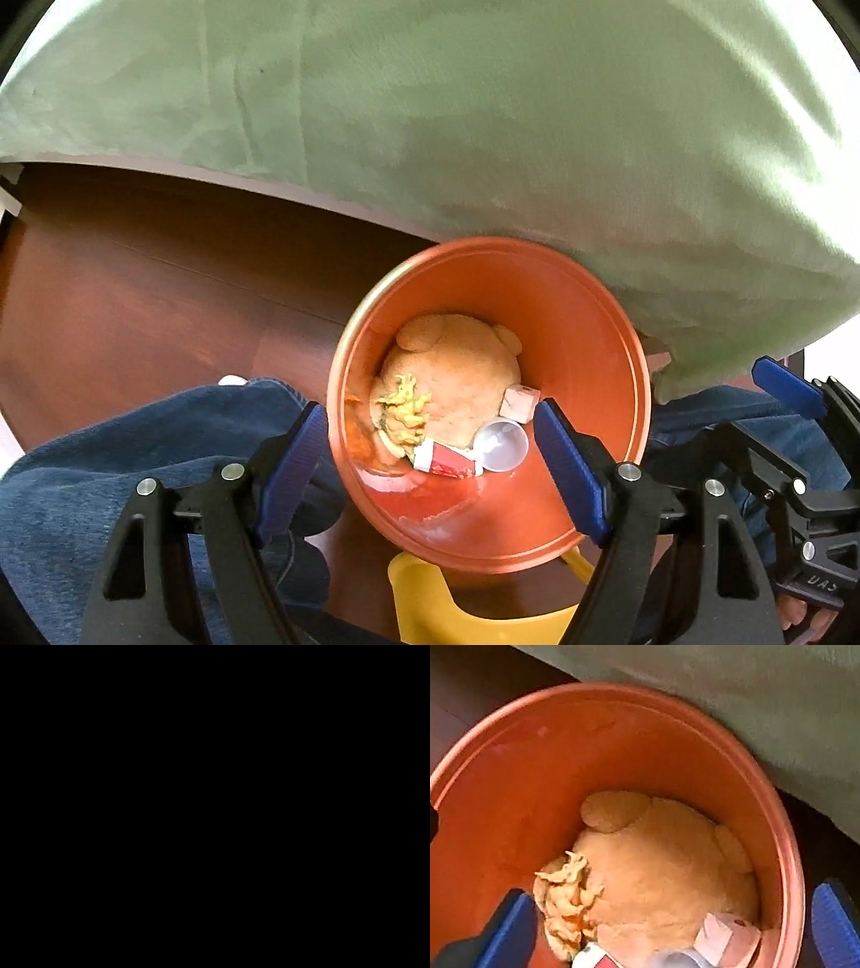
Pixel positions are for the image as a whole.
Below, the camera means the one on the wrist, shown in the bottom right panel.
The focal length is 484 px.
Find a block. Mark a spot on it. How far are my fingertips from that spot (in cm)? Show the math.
Where the fingertips would meet: pixel (677, 907), depth ≈ 12.9 cm
Block: pixel (728, 938), depth ≈ 36.4 cm
Ahead = object depth - fingertip depth = 36.4 - 12.9 = 23.5 cm
Right of the fingertips ≈ 4.2 cm
Down from the fingertips ≈ 9.2 cm
Distance = √(ahead² + right² + down²) = √(23.5² + 4.2² + 9.2²) = 25.6 cm
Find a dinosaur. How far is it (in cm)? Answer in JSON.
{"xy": [566, 900], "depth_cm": 38.2}
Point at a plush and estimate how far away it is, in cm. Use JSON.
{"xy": [662, 865], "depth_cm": 39.1}
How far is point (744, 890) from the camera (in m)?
0.393
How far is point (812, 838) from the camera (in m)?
0.486
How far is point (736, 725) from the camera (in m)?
0.238
